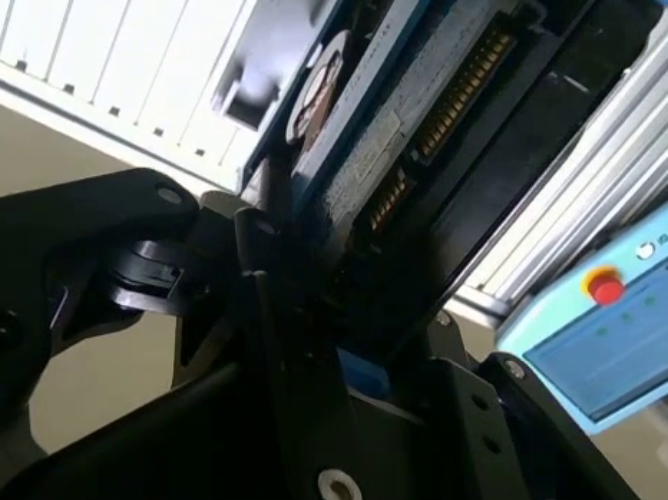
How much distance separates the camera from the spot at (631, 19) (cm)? 9.3
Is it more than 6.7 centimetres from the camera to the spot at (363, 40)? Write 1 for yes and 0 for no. 1
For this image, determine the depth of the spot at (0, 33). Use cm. 44.8
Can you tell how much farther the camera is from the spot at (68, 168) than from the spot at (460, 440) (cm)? 128.5
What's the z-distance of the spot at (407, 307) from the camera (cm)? 11.6
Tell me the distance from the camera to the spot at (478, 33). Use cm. 10.1
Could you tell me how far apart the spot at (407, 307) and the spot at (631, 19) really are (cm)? 6.3
